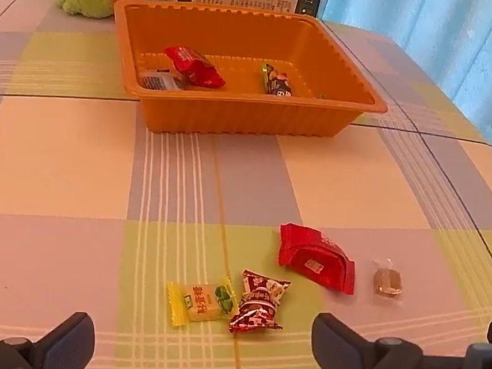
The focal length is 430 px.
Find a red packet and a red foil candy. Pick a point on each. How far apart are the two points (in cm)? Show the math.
Red packet: at (306, 250), depth ≈ 30.2 cm
Red foil candy: at (258, 304), depth ≈ 27.3 cm
Offset in the image plane ≈ 5.0 cm
Depth offset = 30.2 - 27.3 = 2.9 cm
Total distance = √(offset in the image plane² + depth offset²) = √(5.0² + 2.9²) = 5.8 cm
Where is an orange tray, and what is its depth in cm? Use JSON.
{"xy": [239, 40], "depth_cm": 52.0}
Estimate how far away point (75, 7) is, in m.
0.567
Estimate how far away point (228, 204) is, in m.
0.357
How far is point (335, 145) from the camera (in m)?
0.451
